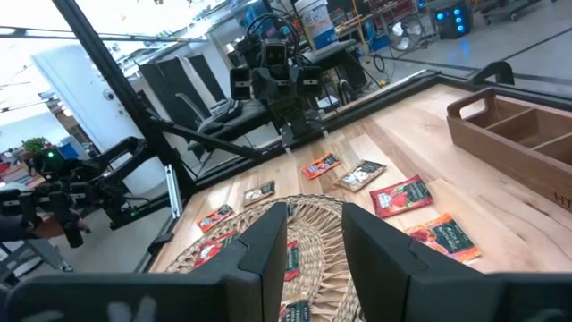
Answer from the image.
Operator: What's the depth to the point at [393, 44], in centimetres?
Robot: 459.8 centimetres.
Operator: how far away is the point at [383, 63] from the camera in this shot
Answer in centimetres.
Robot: 439.3 centimetres.
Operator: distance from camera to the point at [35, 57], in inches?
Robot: 129.6 inches.
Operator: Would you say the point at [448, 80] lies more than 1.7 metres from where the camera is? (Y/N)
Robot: N.
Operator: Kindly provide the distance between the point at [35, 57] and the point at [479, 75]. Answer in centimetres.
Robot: 437.4 centimetres.
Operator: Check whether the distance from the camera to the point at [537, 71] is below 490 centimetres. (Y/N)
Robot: Y.
